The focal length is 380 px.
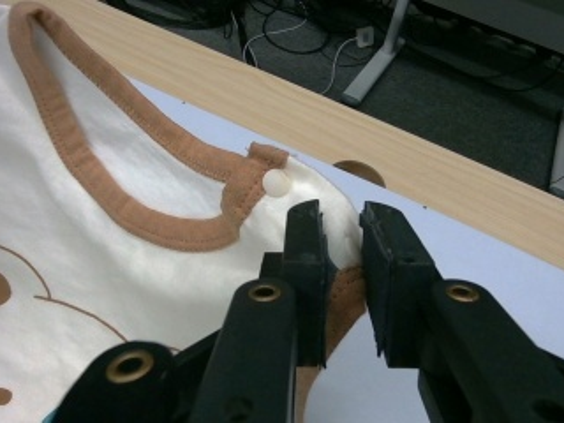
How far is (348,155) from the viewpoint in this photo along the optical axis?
0.317m

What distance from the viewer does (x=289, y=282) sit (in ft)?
0.244

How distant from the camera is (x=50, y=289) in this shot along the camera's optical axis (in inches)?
7.09

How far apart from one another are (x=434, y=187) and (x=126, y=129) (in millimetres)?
236

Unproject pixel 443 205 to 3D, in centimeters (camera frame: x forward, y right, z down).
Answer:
(29.4, 12.8, -0.5)

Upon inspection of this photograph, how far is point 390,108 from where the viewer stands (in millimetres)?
1347

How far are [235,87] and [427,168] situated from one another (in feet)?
0.616

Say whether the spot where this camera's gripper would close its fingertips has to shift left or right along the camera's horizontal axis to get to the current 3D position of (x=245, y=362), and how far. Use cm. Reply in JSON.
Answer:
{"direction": "left", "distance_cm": 2.2}

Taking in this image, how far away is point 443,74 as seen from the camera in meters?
1.494

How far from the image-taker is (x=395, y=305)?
75 millimetres

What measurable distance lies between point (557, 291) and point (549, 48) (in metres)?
1.399

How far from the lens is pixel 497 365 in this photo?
0.164 feet

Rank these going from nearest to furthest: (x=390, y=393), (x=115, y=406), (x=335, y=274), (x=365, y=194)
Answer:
(x=115, y=406), (x=335, y=274), (x=390, y=393), (x=365, y=194)

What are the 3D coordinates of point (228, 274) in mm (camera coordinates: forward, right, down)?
(127, -17, 20)

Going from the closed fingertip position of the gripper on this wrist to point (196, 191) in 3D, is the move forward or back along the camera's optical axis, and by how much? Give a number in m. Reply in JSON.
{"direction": "forward", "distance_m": 0.035}

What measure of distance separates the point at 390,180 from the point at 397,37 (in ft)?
4.424

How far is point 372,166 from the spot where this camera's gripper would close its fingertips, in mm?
214

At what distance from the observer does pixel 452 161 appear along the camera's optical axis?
325 mm

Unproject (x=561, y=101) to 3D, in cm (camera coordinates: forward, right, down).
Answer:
(146.9, 113.6, -44.9)

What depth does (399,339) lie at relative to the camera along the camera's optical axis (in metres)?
0.076

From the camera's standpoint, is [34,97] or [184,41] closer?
[34,97]

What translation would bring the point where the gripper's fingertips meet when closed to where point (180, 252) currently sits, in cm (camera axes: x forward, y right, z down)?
(3.0, -5.3, 0.9)

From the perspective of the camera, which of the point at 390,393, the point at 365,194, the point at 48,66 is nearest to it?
the point at 48,66

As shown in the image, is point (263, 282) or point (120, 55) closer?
point (263, 282)

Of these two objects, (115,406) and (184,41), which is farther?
(184,41)

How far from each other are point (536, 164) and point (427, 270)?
4.776ft

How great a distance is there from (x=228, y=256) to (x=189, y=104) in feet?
0.692
